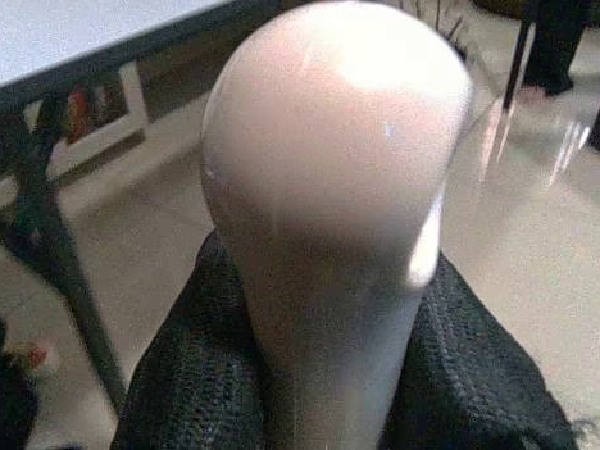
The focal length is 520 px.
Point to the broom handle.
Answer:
(333,231)

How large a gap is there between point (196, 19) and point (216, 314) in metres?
0.414

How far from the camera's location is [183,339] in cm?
6.4

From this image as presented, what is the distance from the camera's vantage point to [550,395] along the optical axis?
6.5 cm

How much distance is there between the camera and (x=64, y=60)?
344 millimetres

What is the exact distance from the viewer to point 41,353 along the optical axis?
88.5cm

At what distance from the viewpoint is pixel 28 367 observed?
860 mm

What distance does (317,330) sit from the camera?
58mm

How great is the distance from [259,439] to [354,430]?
0.043 feet

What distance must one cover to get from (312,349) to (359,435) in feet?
0.063

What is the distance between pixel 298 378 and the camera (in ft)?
0.206

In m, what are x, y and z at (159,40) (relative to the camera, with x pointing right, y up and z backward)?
(-0.113, 0.148, -0.407)

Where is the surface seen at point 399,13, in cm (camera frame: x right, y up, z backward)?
(1.2, 2.6, -6.5)

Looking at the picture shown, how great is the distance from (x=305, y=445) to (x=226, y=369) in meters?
0.018

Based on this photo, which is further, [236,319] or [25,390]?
[25,390]

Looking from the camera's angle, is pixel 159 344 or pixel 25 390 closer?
pixel 159 344

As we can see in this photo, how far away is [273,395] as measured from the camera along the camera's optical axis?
67mm
